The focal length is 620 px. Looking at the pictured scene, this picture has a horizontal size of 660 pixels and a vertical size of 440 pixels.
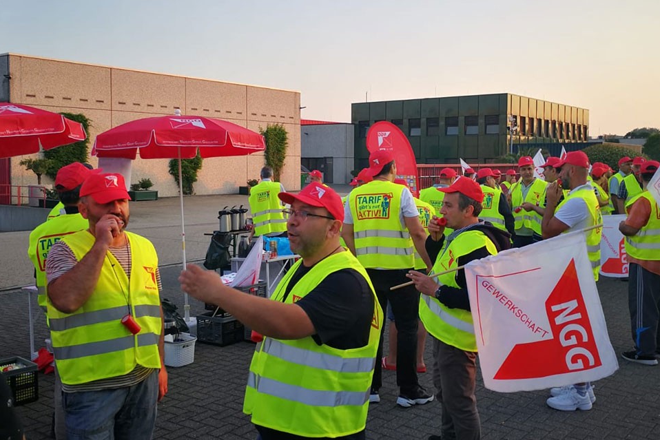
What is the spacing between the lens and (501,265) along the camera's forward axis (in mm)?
3871

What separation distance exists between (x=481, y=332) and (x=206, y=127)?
5.08 m

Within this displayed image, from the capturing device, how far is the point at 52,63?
3172cm

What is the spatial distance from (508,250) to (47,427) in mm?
4147

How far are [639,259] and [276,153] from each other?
121 ft

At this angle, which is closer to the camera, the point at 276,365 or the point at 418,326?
the point at 276,365

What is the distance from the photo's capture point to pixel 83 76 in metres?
33.2

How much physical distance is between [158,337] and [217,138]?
459 cm

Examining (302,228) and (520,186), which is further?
(520,186)

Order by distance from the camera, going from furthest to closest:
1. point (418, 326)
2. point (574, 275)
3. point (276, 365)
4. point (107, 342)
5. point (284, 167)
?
point (284, 167)
point (418, 326)
point (574, 275)
point (107, 342)
point (276, 365)

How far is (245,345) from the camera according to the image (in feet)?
26.1

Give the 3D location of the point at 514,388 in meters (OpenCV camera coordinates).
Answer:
(1.15, 1.04, 3.83)

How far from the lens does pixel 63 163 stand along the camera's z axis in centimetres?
3244

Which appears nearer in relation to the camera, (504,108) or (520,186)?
(520,186)

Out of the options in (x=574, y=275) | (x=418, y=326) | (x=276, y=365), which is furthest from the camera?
(x=418, y=326)

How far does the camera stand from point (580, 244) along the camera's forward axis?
399 centimetres

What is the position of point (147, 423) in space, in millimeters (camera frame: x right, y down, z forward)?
(-1011, 1132, 3484)

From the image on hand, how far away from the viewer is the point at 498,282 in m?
3.86

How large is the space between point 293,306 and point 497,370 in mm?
1889

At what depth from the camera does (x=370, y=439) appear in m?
5.05

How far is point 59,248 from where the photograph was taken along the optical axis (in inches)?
130

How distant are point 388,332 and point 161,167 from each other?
30842mm

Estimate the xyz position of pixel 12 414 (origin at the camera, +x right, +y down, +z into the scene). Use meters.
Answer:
(-1.12, 0.69, 2.23)
